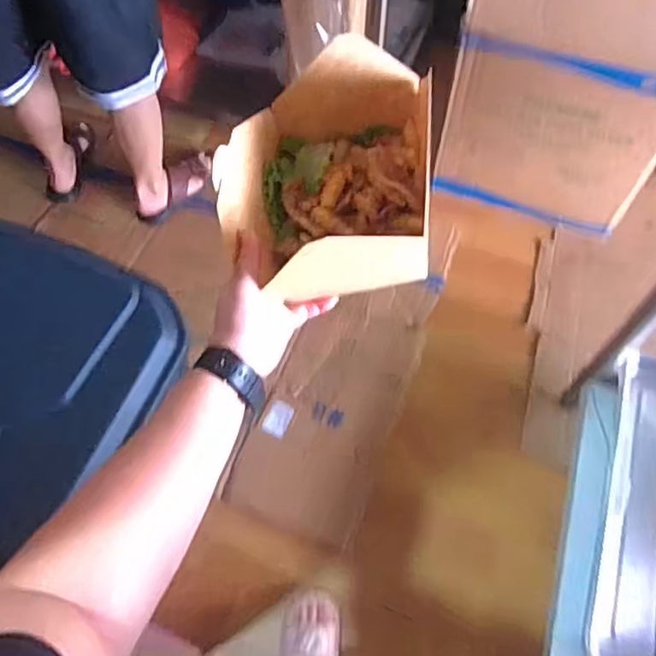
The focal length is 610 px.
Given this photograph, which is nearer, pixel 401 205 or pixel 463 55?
pixel 401 205

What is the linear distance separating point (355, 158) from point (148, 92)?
890 mm

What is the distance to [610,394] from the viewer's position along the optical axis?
1231 millimetres

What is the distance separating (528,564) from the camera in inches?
53.88

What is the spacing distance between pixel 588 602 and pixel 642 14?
3.516 feet

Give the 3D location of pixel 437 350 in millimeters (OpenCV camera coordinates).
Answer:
(269, 49, 1528)

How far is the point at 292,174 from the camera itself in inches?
21.69

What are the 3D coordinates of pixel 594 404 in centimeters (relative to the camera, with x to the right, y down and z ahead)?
(52.8, 14.7, 124.6)

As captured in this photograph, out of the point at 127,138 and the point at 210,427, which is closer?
the point at 210,427

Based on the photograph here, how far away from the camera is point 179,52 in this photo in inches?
63.52

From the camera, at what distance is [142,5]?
43.42 inches

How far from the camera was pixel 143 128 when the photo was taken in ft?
4.618

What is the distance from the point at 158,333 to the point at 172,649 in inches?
28.77

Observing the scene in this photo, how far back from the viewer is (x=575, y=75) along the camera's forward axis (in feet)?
4.143

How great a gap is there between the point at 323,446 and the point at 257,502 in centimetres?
18.8

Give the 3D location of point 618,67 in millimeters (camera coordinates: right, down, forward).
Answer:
(601, -540, 1221)

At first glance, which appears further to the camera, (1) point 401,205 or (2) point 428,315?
(2) point 428,315

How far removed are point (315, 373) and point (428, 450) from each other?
0.311 meters

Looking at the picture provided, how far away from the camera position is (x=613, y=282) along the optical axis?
1.543m

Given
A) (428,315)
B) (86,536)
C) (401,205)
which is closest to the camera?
(86,536)

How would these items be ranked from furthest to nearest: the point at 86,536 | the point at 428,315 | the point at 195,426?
1. the point at 428,315
2. the point at 195,426
3. the point at 86,536

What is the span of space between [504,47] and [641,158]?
401mm

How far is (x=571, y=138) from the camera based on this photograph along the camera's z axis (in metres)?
1.373
